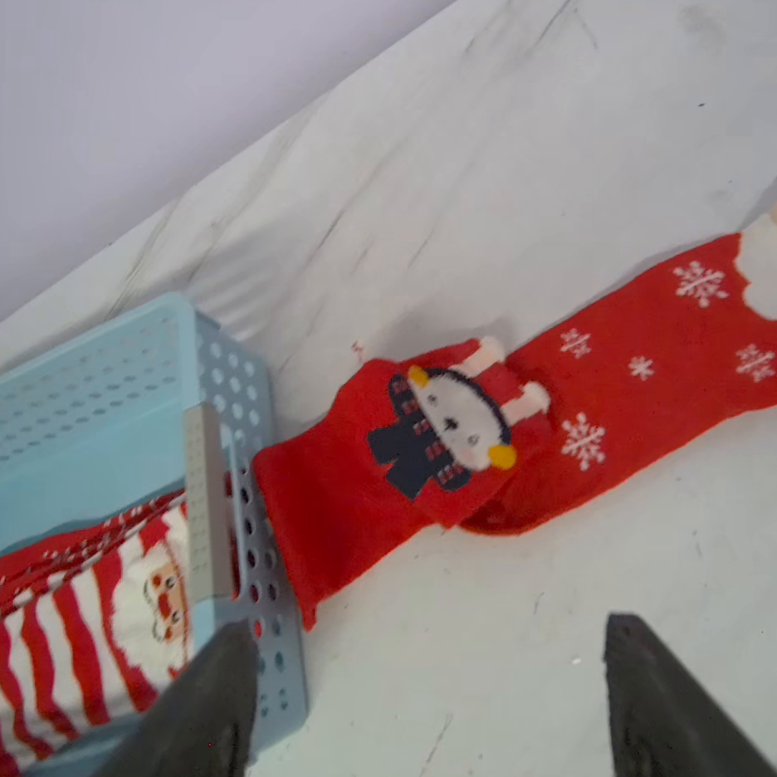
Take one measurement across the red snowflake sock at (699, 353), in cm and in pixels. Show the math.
Real size: about 7.7 cm
Opposite edges: (655, 266), (731, 417)
Size in the image = sqrt((731 - 655)^2 + (417 - 266)^2) = 169 px
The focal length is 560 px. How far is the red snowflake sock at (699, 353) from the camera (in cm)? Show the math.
Distance = focal length * real size / size in the image = 560 * 7.7 / 169 = 25.5 cm
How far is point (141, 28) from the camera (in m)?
0.38
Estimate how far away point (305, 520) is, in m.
0.28
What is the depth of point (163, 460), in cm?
36.6
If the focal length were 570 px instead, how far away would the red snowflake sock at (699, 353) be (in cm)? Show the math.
Distance = focal length * real size / size in the image = 570 * 7.7 / 169 = 26.0 cm
